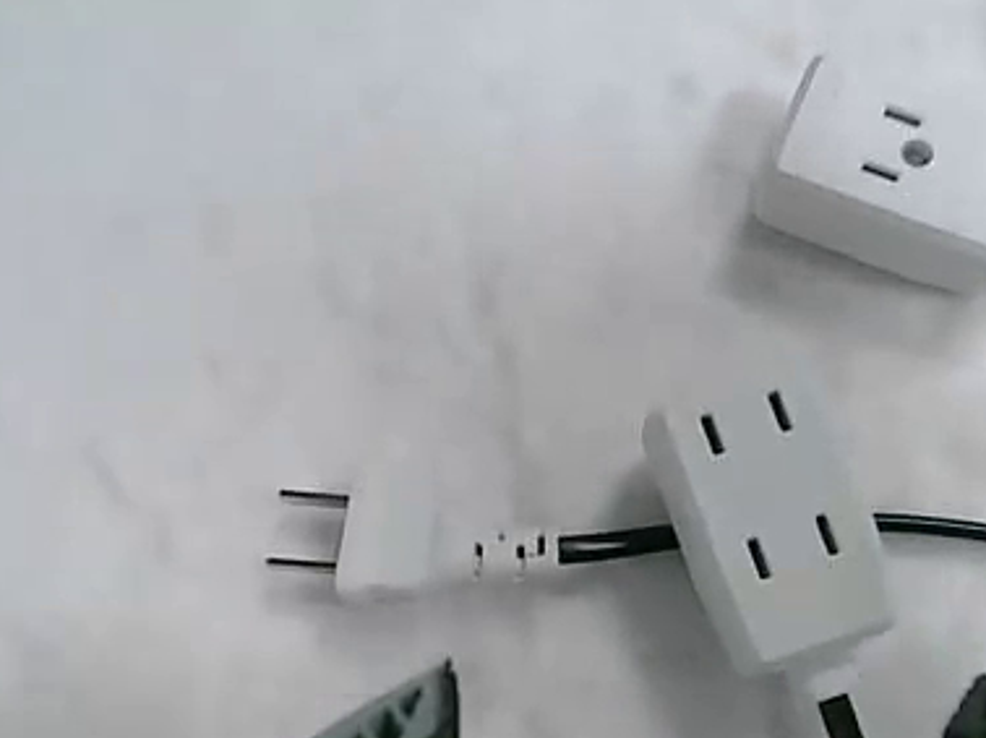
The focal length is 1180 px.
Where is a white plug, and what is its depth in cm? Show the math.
Pixel: (885, 178)
Edge pixels: (892, 268), (955, 108)
Size in the image = √((955 − 892)² + (268 − 108)²) = 172 px
True size ≈ 3.0 cm
Depth = focal length × true size ÷ size in the image = 1180 × 3.0 ÷ 172 = 20.6 cm
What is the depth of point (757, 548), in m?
0.181
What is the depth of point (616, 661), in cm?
19.6
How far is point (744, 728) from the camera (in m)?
0.194
